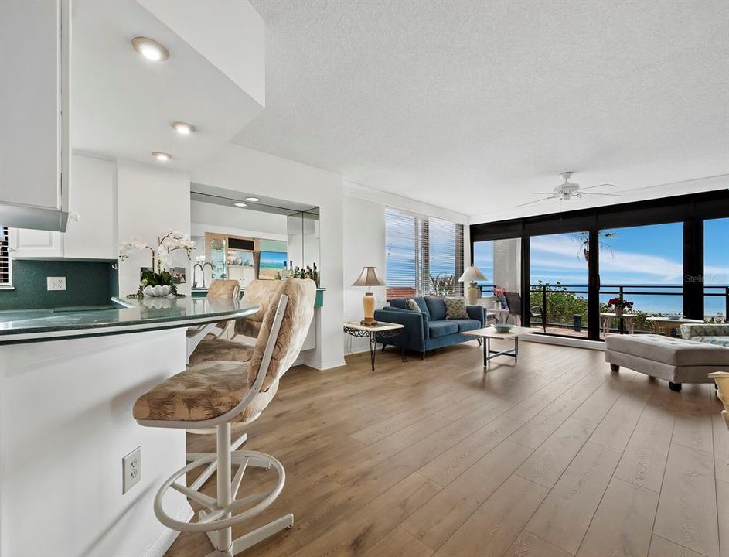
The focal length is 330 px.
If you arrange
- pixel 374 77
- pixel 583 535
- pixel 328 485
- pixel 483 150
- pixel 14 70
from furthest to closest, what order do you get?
pixel 483 150 → pixel 374 77 → pixel 328 485 → pixel 583 535 → pixel 14 70

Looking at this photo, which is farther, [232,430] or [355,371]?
[355,371]

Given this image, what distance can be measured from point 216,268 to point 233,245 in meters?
0.36

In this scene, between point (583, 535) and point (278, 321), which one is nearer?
point (278, 321)

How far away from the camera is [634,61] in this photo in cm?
217

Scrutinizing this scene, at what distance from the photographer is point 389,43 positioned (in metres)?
2.02

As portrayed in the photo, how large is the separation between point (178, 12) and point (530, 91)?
7.79ft

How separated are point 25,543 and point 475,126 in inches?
143

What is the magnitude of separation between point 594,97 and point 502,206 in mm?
3731

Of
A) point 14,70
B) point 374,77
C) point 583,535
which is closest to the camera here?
point 14,70

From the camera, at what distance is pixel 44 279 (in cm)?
263

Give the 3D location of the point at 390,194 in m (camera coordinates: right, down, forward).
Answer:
(0.44, -1.42, 5.54)

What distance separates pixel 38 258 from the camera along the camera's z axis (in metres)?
2.48

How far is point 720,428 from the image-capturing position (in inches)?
97.0

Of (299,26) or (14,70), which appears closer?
(14,70)

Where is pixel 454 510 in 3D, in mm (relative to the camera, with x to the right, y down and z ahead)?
(436, 1115, 1582)

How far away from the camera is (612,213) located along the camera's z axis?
5586mm

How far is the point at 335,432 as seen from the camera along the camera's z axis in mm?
2416

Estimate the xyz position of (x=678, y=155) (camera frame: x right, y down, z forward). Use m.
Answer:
(3.59, -1.41, 3.76)

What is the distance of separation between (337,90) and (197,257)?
2.13 metres

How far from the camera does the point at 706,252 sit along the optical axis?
4707 millimetres

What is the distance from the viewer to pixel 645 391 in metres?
3.31

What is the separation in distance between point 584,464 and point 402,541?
4.25ft
